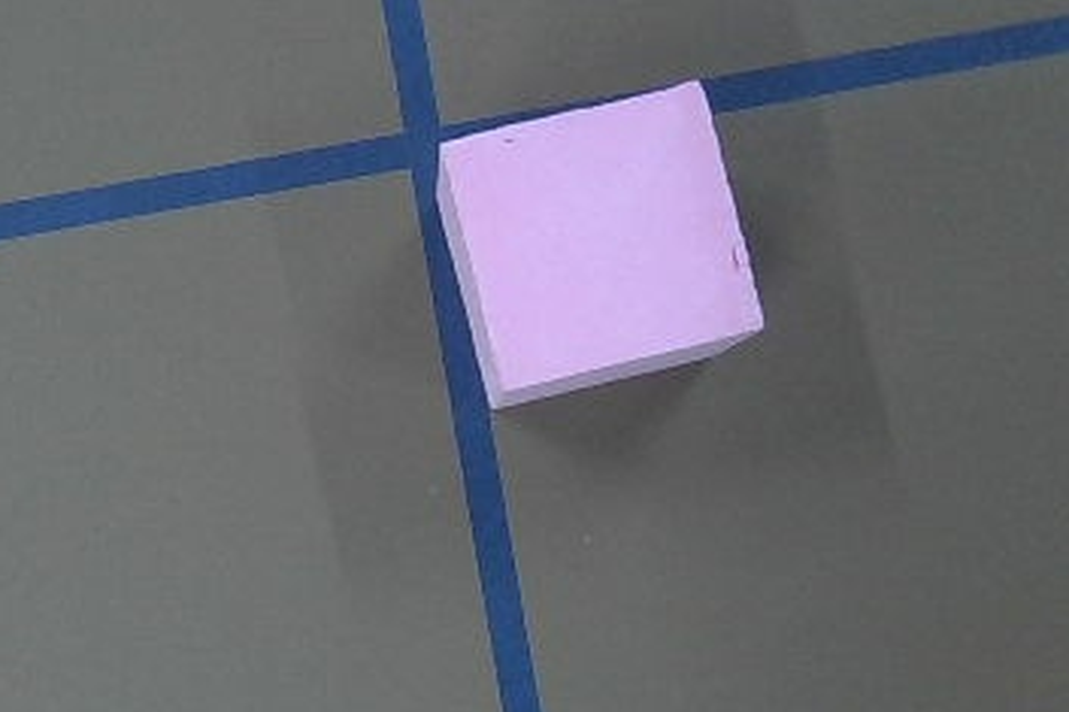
Quick check: width of the light pink cube at (595, 246)? Roughly is fine. Don't use digits.
seven centimetres
Camera distance of the light pink cube at (595, 246)? Roughly is fine. Don't use digits.
thirty-three centimetres
